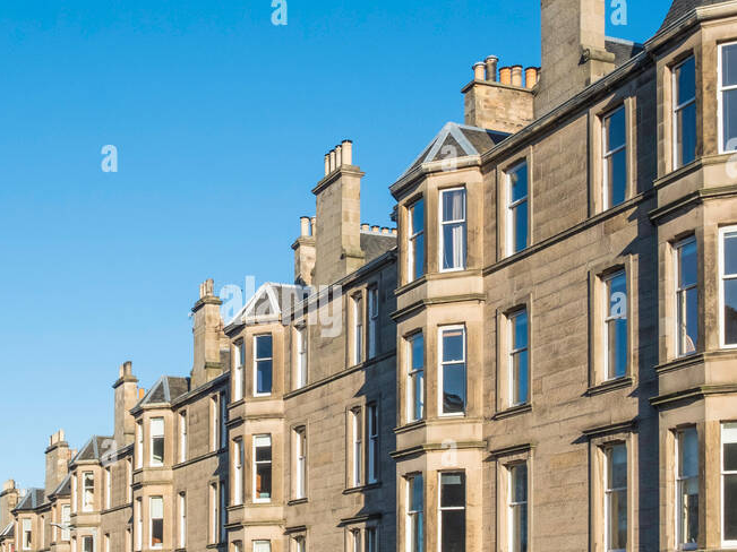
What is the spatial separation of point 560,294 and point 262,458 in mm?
18806

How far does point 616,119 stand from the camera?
27820mm

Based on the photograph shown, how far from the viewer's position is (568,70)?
30.5m

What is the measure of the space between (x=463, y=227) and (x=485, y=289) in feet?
5.54

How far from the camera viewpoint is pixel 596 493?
26796 millimetres

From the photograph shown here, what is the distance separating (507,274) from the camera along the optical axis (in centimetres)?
3094

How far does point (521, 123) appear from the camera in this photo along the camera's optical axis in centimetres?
3625

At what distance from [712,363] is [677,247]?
2.64m

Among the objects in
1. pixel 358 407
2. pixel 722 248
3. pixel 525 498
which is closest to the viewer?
pixel 722 248

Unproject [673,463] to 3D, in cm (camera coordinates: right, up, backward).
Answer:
(553, -342, -2418)

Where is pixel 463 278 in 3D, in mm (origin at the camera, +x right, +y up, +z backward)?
(2266, -79, -31766)

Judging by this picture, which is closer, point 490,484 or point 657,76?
point 657,76

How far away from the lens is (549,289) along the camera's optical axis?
29.2m

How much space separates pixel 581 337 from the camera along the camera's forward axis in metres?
28.1

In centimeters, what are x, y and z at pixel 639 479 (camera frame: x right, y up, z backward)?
(520, -392, -2550)

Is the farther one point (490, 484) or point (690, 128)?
point (490, 484)

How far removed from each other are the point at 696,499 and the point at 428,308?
10.1 m

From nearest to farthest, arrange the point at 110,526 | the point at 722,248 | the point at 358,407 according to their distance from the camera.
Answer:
the point at 722,248 < the point at 358,407 < the point at 110,526

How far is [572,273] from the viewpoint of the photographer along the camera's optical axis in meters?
28.5

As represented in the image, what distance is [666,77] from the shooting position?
25.7 metres

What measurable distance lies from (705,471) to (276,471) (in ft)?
75.7

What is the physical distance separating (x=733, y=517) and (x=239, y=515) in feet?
80.4

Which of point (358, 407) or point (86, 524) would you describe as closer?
point (358, 407)
